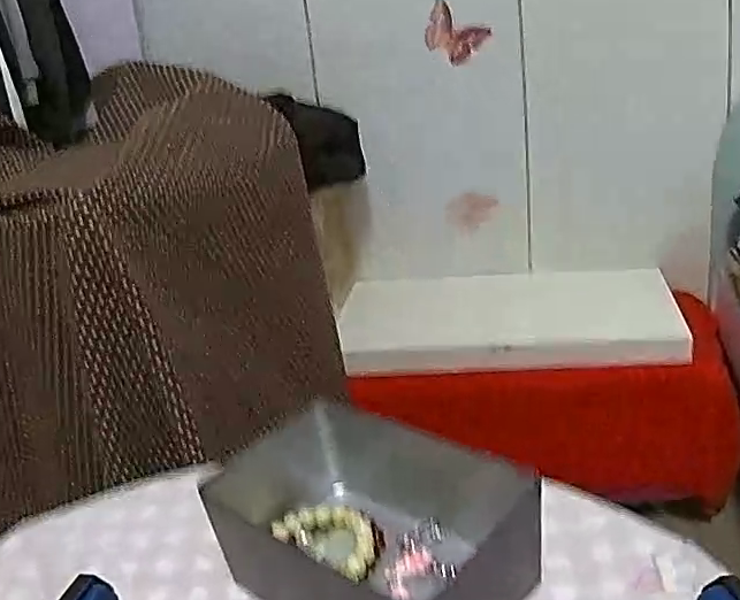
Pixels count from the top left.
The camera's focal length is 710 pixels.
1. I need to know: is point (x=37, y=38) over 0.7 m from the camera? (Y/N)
Y
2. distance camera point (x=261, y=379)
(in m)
0.95
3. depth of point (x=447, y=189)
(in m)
1.39
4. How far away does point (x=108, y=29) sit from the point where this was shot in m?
1.28
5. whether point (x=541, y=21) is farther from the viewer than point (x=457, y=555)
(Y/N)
Y
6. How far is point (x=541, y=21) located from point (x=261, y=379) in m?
0.82
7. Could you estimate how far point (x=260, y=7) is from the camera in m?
1.29
